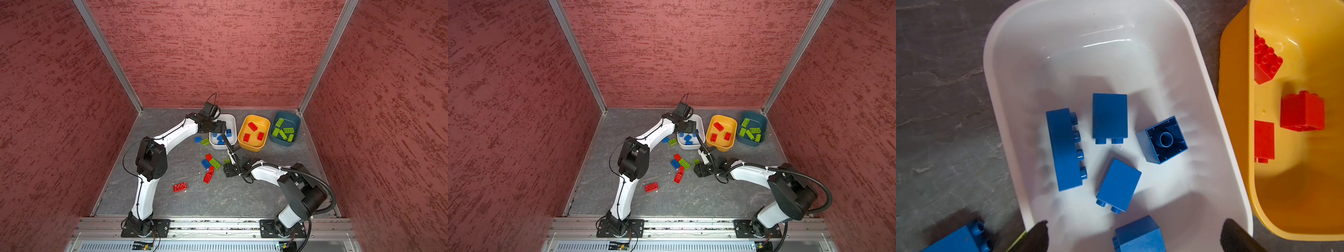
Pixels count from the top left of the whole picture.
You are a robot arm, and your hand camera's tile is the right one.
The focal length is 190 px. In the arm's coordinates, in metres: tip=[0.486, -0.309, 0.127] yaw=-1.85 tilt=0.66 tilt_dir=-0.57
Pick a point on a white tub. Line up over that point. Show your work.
White tub: pixel (1071, 39)
Where the gripper would land: (1111, 194)
Error right in the picture ≈ -0.043 m
Error up in the picture ≈ 0.140 m
Picture right, in the arm's axes = (cos(yaw), sin(yaw)) = (cos(-1.85), sin(-1.85)) = (-0.276, -0.961)
Picture up, in the arm's axes = (-sin(yaw), cos(yaw)) = (0.961, -0.276)
Move = error right × picture right + error up × picture up = -0.043 × (-0.276, -0.961) + 0.140 × (0.961, -0.276) = (0.146, 0.003) m
Goal = tip + move = (0.486, -0.309) + (0.146, 0.003) = (0.632, -0.306) m
Length of the move = √(0.146² + 0.003²) = 0.146 m
Lined up to begin with (within 0.02 m)? 0.146 ≥ 0.02, so no
